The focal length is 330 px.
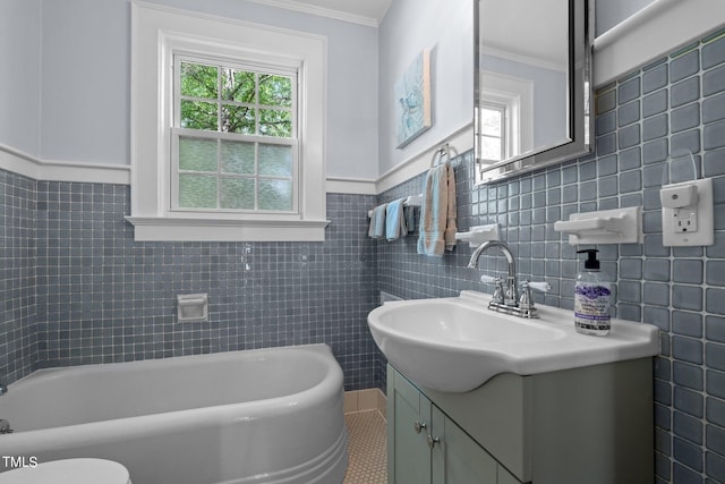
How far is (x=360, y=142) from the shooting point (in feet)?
7.58

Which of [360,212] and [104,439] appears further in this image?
[360,212]

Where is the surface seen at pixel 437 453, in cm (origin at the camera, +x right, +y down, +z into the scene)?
(20, 55, 86)

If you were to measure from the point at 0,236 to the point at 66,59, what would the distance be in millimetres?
1004

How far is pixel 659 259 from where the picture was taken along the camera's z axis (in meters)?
0.68

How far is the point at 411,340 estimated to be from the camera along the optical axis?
689 millimetres

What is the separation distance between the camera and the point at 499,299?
104 centimetres

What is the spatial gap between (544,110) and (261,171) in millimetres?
1725

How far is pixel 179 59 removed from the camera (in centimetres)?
204

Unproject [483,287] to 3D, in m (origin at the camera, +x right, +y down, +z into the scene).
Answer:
(0.46, 0.17, 1.25)

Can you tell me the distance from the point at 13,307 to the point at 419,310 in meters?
1.88

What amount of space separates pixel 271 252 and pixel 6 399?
1.34 m

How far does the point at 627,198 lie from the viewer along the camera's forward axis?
74cm

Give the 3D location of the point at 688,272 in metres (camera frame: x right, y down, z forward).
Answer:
(0.63, 0.06, 0.64)

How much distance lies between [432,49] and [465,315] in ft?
4.27

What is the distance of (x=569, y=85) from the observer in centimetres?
86

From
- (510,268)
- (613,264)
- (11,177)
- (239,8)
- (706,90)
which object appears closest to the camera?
(706,90)

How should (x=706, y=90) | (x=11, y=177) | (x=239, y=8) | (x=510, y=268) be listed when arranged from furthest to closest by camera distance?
1. (x=239, y=8)
2. (x=11, y=177)
3. (x=510, y=268)
4. (x=706, y=90)

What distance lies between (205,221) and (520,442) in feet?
6.25

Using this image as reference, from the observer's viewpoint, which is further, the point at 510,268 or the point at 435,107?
the point at 435,107

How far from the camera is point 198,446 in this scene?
4.06 feet

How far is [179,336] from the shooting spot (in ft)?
6.39

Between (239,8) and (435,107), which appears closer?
(435,107)
